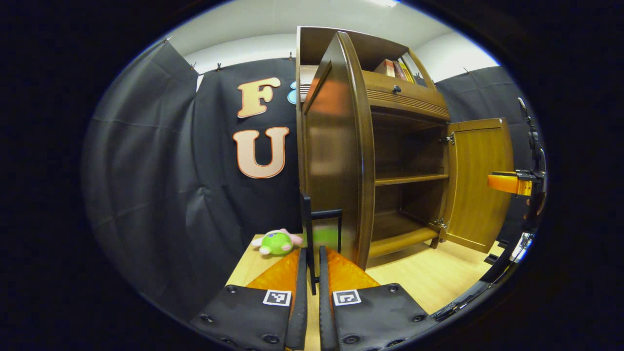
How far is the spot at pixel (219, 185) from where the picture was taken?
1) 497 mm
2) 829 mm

2)

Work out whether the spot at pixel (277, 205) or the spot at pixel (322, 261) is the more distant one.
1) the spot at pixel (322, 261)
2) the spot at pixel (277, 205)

2)

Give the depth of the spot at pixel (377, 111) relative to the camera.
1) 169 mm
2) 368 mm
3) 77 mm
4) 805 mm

2)

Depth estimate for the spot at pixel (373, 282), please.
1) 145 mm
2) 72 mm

2)

